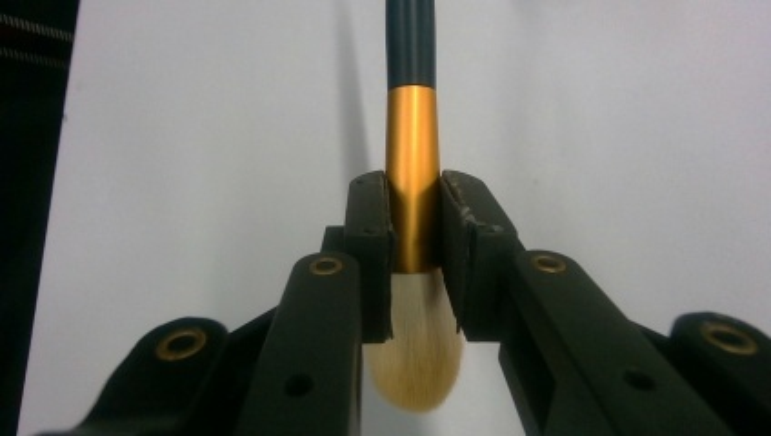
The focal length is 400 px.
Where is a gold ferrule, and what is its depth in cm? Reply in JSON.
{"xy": [410, 133], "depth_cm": 9.0}
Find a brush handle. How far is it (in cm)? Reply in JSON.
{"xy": [410, 29], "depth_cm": 9.3}
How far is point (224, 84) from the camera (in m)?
0.217
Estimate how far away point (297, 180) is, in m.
0.192
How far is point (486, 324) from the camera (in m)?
0.079
